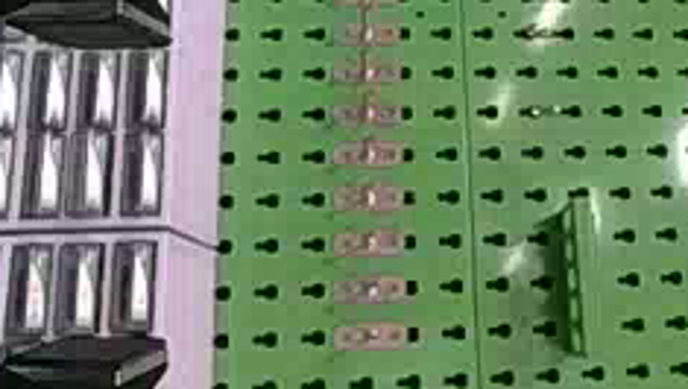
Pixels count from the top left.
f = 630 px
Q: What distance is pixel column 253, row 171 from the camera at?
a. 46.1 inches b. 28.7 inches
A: b. 28.7 inches
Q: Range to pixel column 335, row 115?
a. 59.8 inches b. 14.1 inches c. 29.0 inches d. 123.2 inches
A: c. 29.0 inches
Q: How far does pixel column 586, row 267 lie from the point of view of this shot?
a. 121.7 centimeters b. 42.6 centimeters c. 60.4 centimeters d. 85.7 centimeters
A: c. 60.4 centimeters
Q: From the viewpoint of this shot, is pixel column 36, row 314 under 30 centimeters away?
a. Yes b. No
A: b. No
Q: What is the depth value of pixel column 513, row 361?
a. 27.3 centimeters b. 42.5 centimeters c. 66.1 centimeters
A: c. 66.1 centimeters
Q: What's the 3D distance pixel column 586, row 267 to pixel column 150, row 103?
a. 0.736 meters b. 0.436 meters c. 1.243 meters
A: b. 0.436 meters
